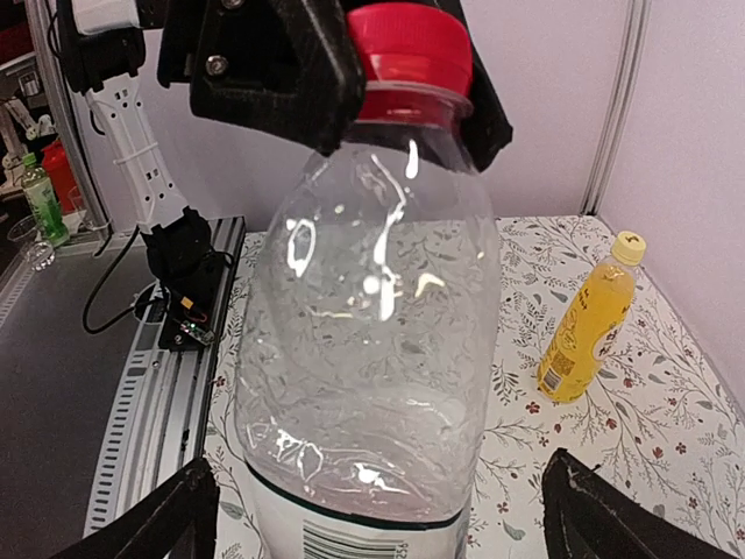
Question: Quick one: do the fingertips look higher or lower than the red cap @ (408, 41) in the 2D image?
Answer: In the 2D image, the fingertips appear lower than the red cap @ (408, 41).

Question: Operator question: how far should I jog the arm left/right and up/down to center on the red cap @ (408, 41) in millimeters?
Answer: Go 5 millimetres right and 99 millimetres up.

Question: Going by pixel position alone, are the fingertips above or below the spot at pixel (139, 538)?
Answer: In the shot, the fingertips are above the spot at pixel (139, 538).

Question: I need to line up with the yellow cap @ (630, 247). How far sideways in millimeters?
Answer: Approximately 224 millimetres right.

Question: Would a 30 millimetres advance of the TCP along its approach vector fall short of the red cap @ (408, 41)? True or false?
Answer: False.

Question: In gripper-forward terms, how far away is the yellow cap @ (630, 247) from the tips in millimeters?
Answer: 217 millimetres or so.

